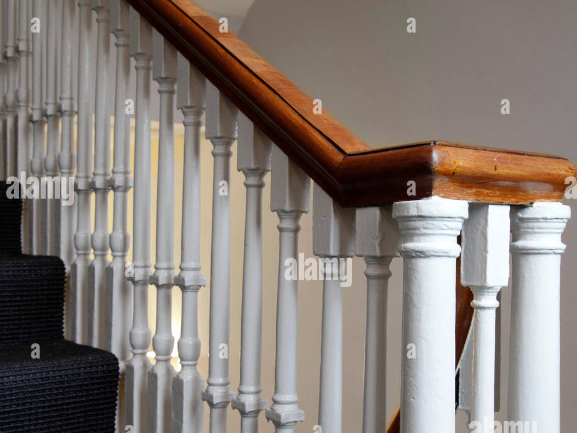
### Can I get the width of the baluster top block at 486,246? No need to be exact. Don't use digits.
Five centimetres.

### Camera-to-newel post at 429,368 range? No need to be exact. Don't use digits.
One hundred twenty-six centimetres.

### How long is the baluster top block at 486,246, as best you can tell? No need to be exact. Don't use digits.
Nine centimetres.

